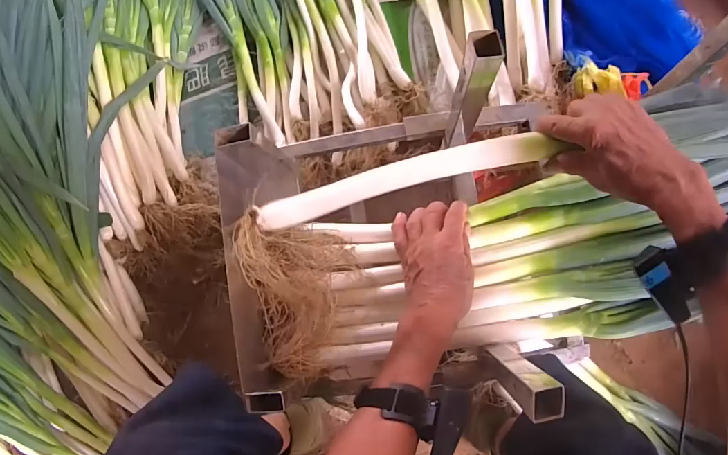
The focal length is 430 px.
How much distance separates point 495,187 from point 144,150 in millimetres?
622

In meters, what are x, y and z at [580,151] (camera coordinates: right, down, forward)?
(0.199, -0.068, 0.346)

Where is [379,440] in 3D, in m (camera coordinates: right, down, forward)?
(0.019, 0.183, 0.335)

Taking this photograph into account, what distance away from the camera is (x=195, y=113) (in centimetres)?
79.6

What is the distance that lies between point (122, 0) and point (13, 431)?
88.0 centimetres

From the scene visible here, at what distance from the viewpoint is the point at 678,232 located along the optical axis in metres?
0.27

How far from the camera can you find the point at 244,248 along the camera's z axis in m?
0.42

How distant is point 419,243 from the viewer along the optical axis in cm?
47.4

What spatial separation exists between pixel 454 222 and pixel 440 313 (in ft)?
0.35

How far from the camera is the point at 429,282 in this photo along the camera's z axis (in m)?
0.44

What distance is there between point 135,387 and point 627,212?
832 millimetres

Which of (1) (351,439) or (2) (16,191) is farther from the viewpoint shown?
(2) (16,191)

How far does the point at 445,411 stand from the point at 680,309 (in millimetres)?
235

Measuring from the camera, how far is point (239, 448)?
1.252ft

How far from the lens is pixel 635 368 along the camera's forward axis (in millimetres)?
659

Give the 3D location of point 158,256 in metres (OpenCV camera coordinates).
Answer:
(-0.369, 0.052, 0.703)

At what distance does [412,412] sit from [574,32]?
0.75 m

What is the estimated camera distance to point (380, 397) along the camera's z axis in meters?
0.36

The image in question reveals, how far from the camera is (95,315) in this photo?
0.61 meters
